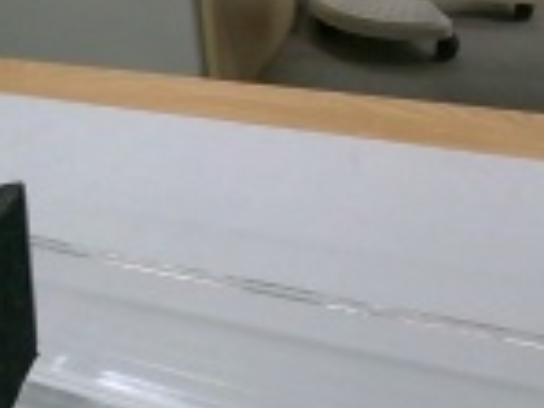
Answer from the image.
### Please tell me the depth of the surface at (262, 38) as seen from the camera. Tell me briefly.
Looks like 1875 mm.

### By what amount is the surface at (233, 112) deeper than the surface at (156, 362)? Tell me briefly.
Estimated 208 mm.

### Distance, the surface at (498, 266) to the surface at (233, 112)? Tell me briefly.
approx 231 mm

